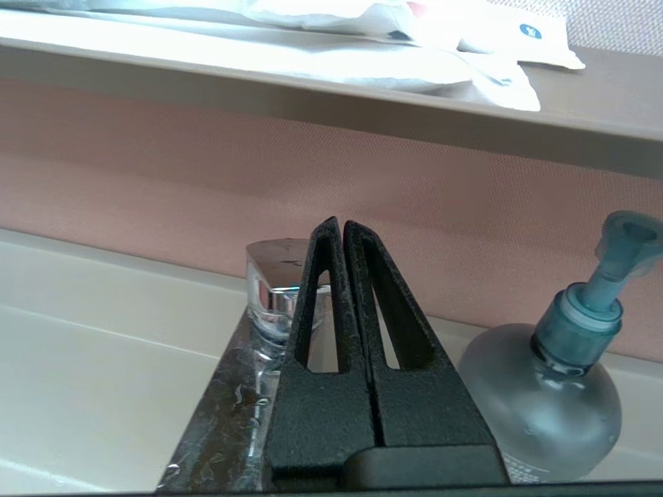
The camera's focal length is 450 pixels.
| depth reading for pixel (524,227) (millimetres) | 254 |
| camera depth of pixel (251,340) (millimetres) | 237 |
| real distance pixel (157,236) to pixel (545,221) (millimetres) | 253 |
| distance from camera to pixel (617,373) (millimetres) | 286 |
